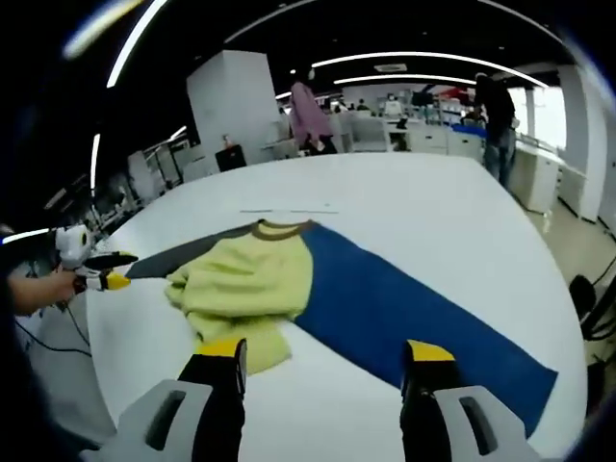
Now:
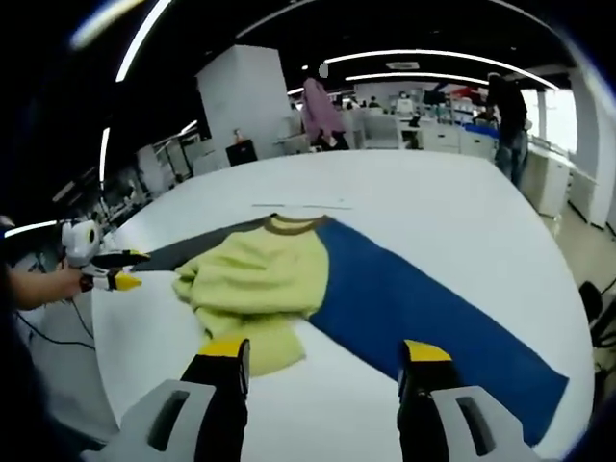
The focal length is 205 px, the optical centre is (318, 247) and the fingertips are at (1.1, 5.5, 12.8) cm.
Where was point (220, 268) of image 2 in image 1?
[210, 273]
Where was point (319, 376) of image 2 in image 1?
[306, 375]
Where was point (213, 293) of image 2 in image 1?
[203, 297]
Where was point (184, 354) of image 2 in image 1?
[177, 358]
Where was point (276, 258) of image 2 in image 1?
[263, 263]
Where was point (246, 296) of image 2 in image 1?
[235, 300]
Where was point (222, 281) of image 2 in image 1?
[212, 286]
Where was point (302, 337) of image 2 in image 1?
[288, 338]
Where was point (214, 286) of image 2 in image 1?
[204, 291]
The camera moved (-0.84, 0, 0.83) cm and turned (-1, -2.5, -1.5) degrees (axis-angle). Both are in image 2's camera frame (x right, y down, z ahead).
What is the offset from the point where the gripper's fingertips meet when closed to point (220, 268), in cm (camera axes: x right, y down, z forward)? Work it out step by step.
In image 1: (210, 273)
Lens distortion: too large to triangulate
Depth ≈ 24.6 cm
Right of the camera ≈ -12.8 cm
Down from the camera ≈ 2.6 cm
Offset = (right, down, depth) − fingertips = (-12.8, 2.6, 24.6) − (1.1, 5.5, 12.8) = (-13.9, -2.9, 11.8) cm
Between the fingers? no
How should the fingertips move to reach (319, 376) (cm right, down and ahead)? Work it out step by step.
In image 1: (306, 375)
Lens distortion: too large to triangulate
Depth ≈ 16.2 cm
Right of the camera ≈ 0.1 cm
Down from the camera ≈ 11.9 cm
Offset = (right, down, depth) − fingertips = (0.1, 11.9, 16.2) − (1.1, 5.5, 12.8) = (-1.0, 6.4, 3.4) cm
Between the fingers? no
